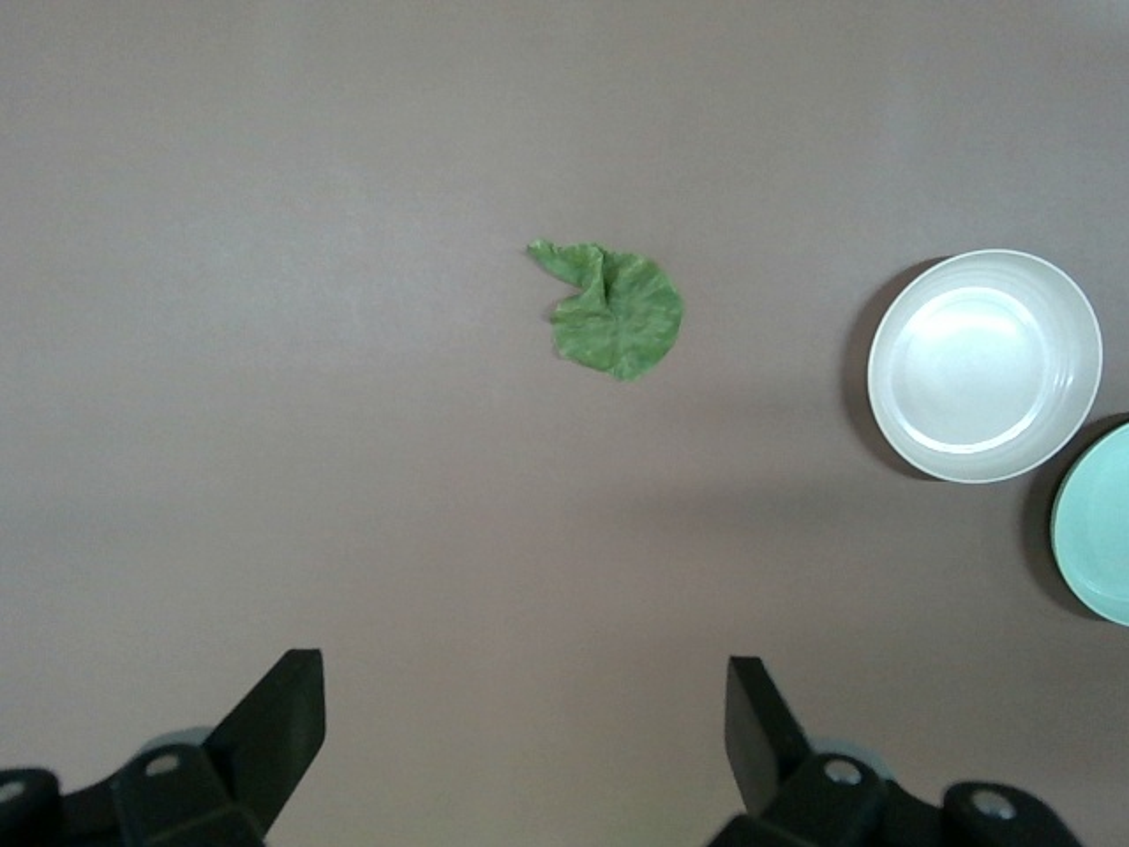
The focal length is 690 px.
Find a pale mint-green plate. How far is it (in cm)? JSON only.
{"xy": [1103, 524], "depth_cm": 61.4}
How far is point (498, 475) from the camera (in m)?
0.61
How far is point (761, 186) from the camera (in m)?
0.58
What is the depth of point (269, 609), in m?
0.63
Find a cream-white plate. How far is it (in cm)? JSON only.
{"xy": [983, 364], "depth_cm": 59.4}
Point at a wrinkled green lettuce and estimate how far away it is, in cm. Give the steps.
Pixel: (613, 309)
Opposite edges: (584, 365), (613, 251)
Size in the image = sqrt((613 - 584)**2 + (365 - 251)**2) = 118 px
True size ~ 10.1 cm
Distance from the camera = focal length * true size / size in the image = 690 * 10.1 / 118 = 59.1 cm
